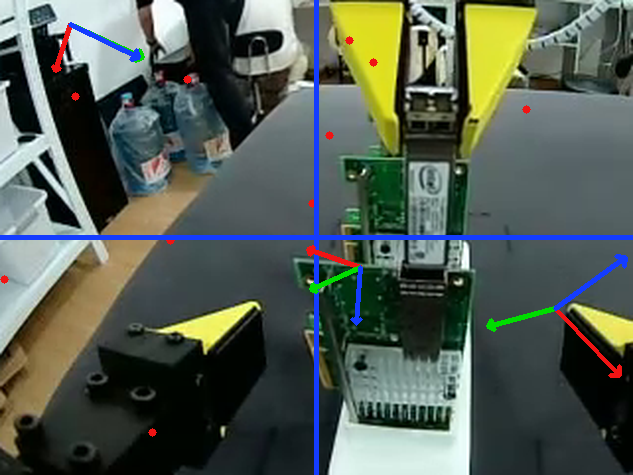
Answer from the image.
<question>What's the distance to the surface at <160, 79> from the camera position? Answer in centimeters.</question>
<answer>About 205.1 cm.</answer>
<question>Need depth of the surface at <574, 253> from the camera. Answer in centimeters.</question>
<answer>32.6 cm, roughly.</answer>
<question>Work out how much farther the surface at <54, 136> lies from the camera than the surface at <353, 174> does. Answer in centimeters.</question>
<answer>Close to 106.6 cm.</answer>
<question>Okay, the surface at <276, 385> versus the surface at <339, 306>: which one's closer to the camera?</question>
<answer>I'd say the surface at <339, 306>.</answer>
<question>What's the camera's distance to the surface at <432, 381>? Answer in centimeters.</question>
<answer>Its depth is about 17.6 cm.</answer>
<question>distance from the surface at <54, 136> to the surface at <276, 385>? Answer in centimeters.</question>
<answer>143.9 cm</answer>
